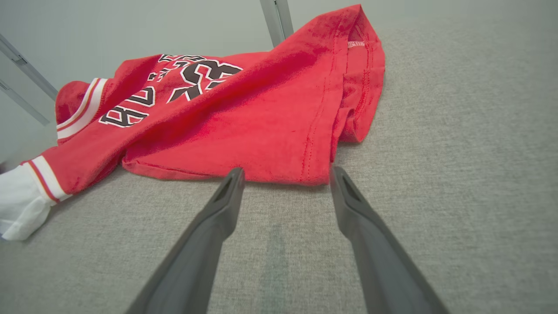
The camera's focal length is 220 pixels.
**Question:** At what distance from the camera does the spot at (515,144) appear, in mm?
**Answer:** 128 mm

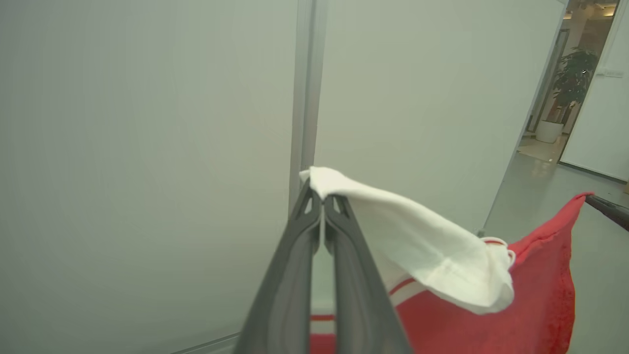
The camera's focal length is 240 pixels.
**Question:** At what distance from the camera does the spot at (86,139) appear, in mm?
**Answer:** 453 mm

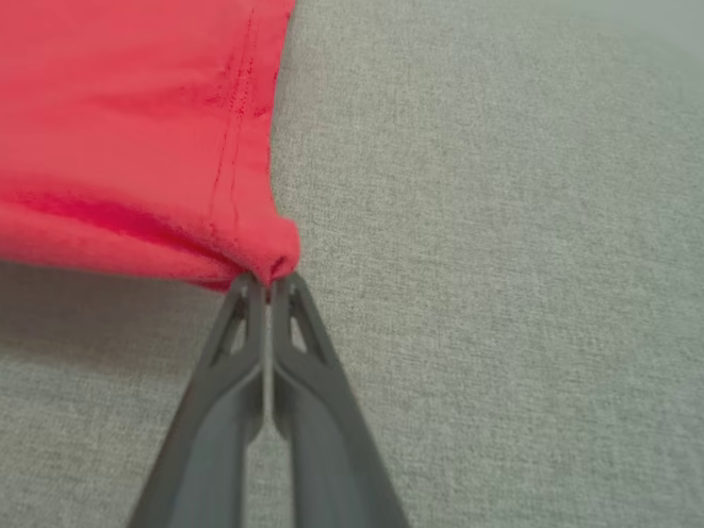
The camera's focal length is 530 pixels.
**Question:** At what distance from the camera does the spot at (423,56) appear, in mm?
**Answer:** 289 mm

